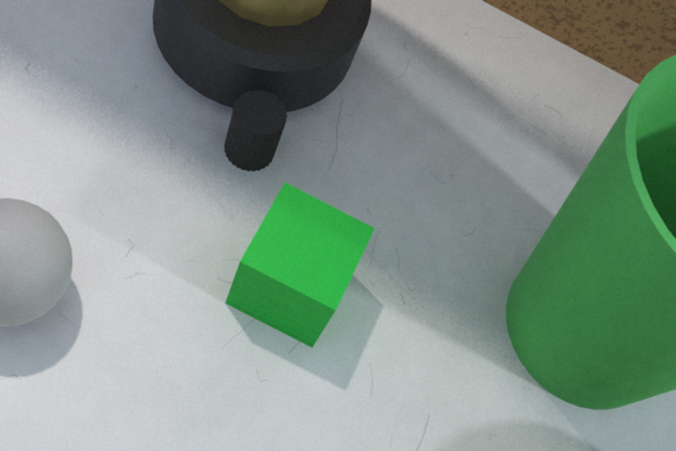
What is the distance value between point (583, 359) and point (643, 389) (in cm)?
2.2

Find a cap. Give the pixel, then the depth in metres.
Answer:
(255, 130), 0.325 metres

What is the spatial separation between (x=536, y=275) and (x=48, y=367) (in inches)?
6.44

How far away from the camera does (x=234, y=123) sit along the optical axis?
1.077ft

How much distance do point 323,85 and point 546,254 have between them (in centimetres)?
11.0

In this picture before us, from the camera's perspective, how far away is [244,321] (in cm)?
31.8

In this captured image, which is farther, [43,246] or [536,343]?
[536,343]

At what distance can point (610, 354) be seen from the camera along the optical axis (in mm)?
287

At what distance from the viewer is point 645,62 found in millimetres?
408

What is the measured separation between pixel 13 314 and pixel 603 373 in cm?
18.7

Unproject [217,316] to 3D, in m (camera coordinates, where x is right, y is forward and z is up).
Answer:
(-0.041, 0.317, -0.031)

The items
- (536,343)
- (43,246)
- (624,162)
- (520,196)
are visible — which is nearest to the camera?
(624,162)

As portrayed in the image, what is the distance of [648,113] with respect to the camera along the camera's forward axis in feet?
0.940

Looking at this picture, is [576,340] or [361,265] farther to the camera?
[361,265]

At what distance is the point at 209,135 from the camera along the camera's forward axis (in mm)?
350

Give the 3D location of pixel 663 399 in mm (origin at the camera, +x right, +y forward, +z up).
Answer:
(122, 345, -65)

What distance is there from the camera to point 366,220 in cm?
34.9

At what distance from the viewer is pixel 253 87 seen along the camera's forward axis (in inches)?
13.42
